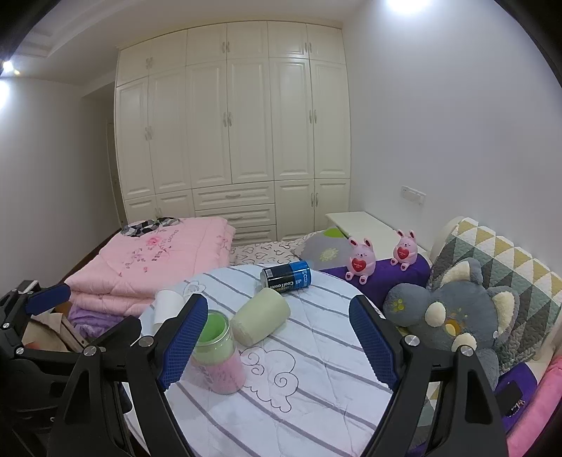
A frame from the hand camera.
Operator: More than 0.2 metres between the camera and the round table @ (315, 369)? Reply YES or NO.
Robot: YES
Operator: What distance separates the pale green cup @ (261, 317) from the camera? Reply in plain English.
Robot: The pale green cup @ (261, 317) appears at a camera distance of 0.36 metres.
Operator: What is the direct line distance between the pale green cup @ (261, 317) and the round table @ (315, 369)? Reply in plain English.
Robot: The vector from the pale green cup @ (261, 317) to the round table @ (315, 369) has a length of 0.13 metres.
